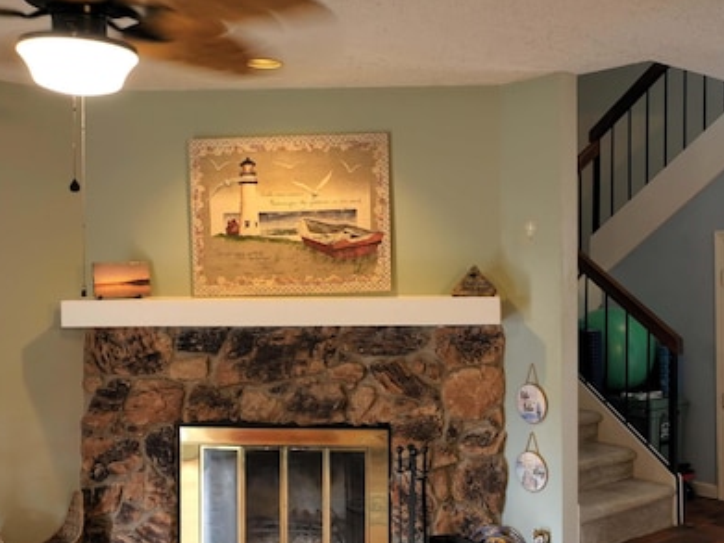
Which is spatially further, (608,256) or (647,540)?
(608,256)

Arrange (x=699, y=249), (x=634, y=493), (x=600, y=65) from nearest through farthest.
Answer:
(x=600, y=65) < (x=634, y=493) < (x=699, y=249)

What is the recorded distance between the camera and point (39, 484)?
12.1ft

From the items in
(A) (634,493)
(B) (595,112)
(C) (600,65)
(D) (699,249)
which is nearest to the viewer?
(C) (600,65)

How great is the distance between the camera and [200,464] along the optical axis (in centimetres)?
374

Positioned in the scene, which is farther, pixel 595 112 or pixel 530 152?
pixel 595 112

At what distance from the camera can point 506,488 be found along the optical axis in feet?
11.7

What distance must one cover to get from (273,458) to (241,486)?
0.67 feet

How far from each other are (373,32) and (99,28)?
117cm

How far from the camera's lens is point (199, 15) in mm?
2669

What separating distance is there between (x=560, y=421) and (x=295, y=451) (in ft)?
4.17

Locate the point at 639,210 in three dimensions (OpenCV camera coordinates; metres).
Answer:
(1.83, -0.40, 4.87)

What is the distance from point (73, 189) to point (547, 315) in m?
2.27

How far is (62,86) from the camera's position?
1.96m

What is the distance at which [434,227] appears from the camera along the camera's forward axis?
142 inches

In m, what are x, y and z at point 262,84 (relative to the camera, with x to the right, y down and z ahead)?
(-0.46, -0.88, 3.61)

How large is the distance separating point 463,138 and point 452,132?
59mm

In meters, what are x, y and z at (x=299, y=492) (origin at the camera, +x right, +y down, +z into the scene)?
(-0.30, 1.07, 3.71)

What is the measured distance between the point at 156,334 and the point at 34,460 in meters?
0.80

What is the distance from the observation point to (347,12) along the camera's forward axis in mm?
2611

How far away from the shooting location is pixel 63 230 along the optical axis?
3.78 metres

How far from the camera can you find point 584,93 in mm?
6222

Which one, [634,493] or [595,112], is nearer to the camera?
[634,493]
